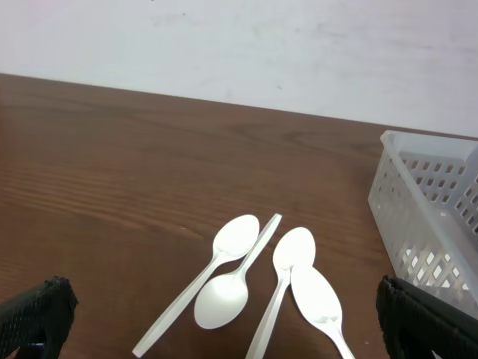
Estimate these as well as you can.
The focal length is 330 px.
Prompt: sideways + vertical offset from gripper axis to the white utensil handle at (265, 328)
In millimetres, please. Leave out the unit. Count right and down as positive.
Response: 35, 146

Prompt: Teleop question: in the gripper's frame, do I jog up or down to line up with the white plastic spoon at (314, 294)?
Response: down

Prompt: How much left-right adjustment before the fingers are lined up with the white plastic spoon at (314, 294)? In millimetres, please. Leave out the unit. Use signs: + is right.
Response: 80

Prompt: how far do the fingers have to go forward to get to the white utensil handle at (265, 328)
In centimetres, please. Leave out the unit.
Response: 10.8

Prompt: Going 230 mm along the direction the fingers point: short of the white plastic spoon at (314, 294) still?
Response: No.

